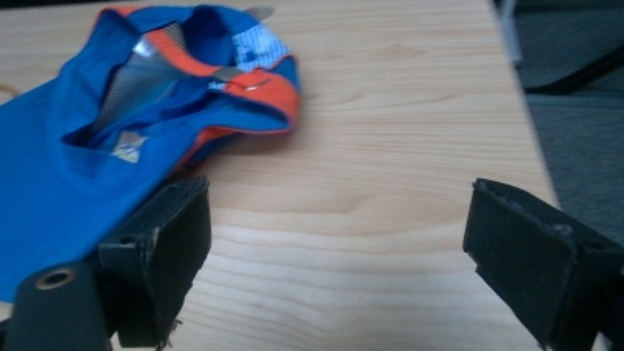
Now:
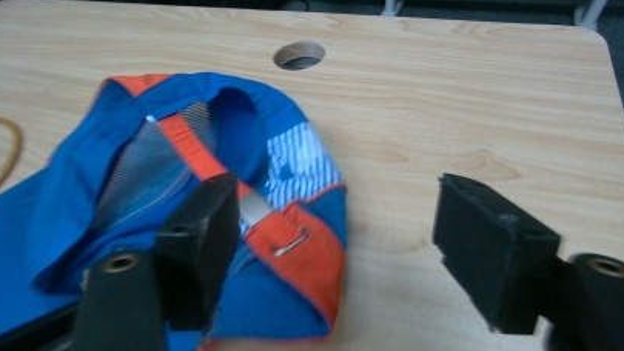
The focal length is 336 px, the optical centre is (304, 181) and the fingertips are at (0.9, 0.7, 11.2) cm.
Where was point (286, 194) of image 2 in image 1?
[252, 66]
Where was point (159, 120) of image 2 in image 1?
[146, 32]
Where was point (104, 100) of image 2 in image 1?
[99, 33]
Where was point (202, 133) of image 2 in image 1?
[182, 48]
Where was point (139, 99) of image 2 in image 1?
[129, 18]
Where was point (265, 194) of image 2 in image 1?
[236, 68]
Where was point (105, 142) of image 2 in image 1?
[103, 62]
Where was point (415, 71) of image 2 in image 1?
[345, 10]
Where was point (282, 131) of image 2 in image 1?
[245, 30]
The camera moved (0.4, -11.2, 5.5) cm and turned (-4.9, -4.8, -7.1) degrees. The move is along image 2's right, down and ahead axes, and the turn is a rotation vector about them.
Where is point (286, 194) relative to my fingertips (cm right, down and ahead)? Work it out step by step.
Match in image 1: (252, 66)
Lens distortion: small
Without the rotation = (252, 66) rotated by (4.9, 4.8, 7.1) degrees = (296, 30)
Shift in y = 30 - 194 = -164 px
Pixels from centre = 30 - 181 = -151 px
Depth = (focal length * move down - pixels from centre * move ahead) / shift = (336 * (-11.2) - (-151) * 5.5) / (-164) = (-3763.2 - (-830.5)) / (-164) = -2932.7 / (-164) = 17.9 cm
Right of the camera = (x - centre x) * depth / focal length = (286 - 304) * 17.9 / 336 = -1.0 cm
Down from the camera = (y - centre y) * depth / focal length = (194 - 181) * 17.9 / 336 = 0.7 cm
Offset = (right, down, depth) - fingertips = (-1.0, 0.7, 17.9) - (0.9, 0.7, 11.2) = (-1.9, 0.0, 6.7) cm
Would closing now pinch that exact spot? no
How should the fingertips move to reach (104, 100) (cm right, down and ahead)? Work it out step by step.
Match in image 1: (99, 33)
Lens distortion: small
Without the rotation = (99, 33) rotated by (4.9, 4.8, 7.1) degrees = (149, -18)
Shift in y = -18 - 100 = -118 px
Pixels from centre = -18 - 181 = -199 px
Depth = (focal length * move down - pixels from centre * move ahead) / shift = (336 * (-11.2) - (-199) * 5.5) / (-118) = (-3763.2 - (-1094.5)) / (-118) = -2668.7 / (-118) = 22.6 cm
Right of the camera ~ -13.6 cm
Down from the camera ~ -5.5 cm
Offset = (right, down, depth) - fingertips = (-13.6, -5.5, 22.6) - (0.9, 0.7, 11.2) = (-14.5, -6.2, 11.4) cm
Would closing now pinch that exact spot? no
